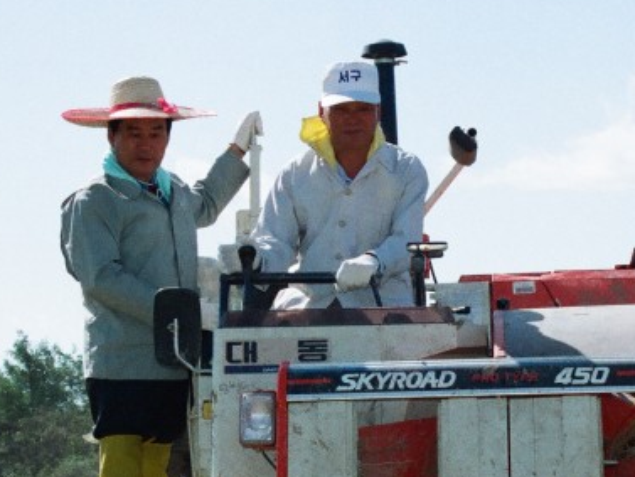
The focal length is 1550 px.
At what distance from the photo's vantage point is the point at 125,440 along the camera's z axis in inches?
253

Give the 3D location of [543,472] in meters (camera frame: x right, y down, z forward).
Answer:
(0.72, 0.74, 4.86)

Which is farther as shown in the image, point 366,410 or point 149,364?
point 149,364

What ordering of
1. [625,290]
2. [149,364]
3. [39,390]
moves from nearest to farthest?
[149,364]
[625,290]
[39,390]

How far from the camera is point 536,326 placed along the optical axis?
542 cm

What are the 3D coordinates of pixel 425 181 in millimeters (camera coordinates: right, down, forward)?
(463, -246, 6682)

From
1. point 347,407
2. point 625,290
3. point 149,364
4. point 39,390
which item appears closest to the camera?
point 347,407

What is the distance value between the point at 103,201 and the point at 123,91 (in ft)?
1.81

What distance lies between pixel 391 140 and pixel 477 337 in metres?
2.43

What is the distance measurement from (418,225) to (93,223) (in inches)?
53.0

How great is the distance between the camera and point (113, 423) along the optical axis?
21.0ft

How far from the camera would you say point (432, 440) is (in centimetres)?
518

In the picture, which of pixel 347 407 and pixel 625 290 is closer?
pixel 347 407

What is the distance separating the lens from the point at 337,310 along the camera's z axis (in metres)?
5.65

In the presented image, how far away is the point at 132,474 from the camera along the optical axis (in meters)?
6.41

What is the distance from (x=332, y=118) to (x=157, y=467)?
63.5 inches

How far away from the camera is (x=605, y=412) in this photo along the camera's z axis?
5182 mm

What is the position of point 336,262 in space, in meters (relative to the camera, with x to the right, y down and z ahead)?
(0.08, 0.10, 6.48)

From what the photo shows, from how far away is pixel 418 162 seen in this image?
668 centimetres

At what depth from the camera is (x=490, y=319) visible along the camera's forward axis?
559 centimetres

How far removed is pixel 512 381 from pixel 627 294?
3725mm

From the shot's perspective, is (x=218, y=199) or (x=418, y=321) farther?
(x=218, y=199)

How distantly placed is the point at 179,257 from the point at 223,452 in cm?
164
